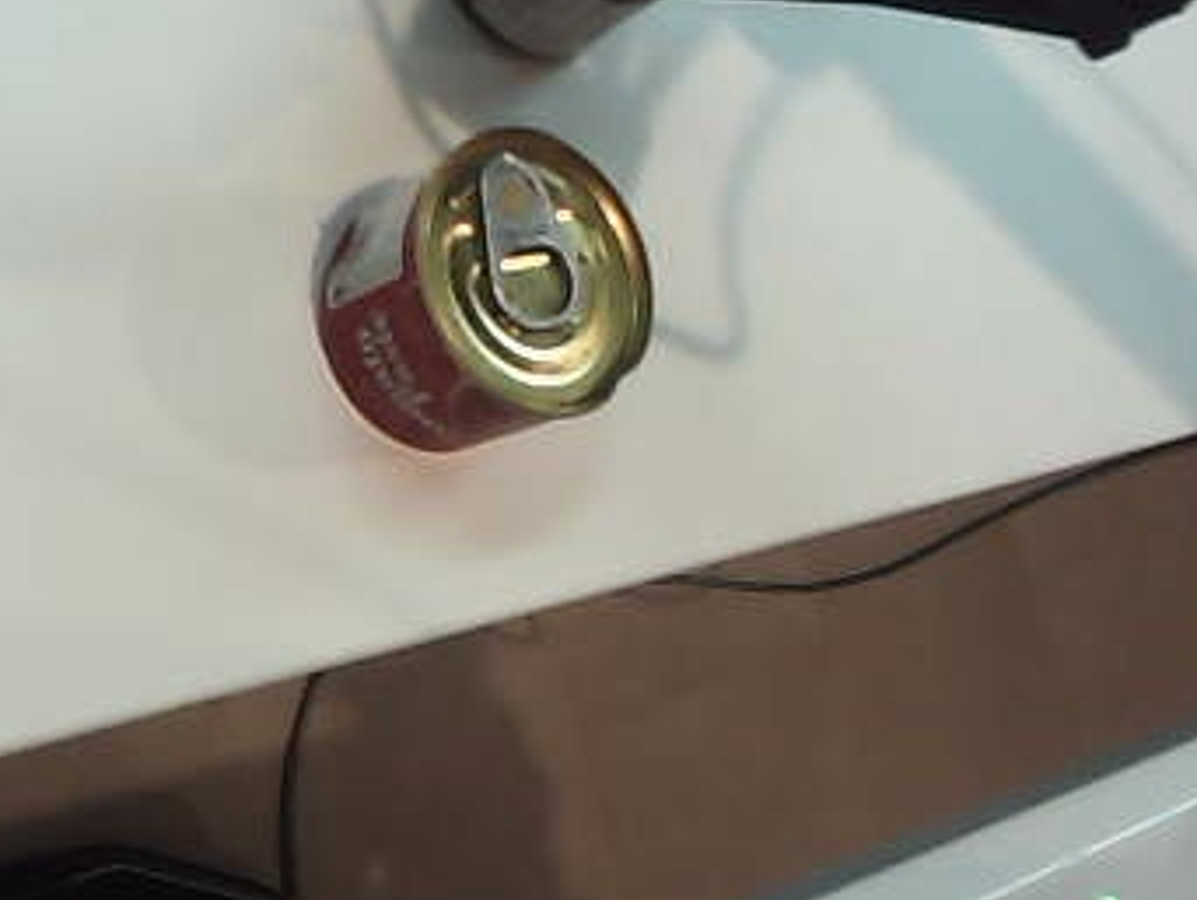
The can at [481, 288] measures 6.4 cm across.
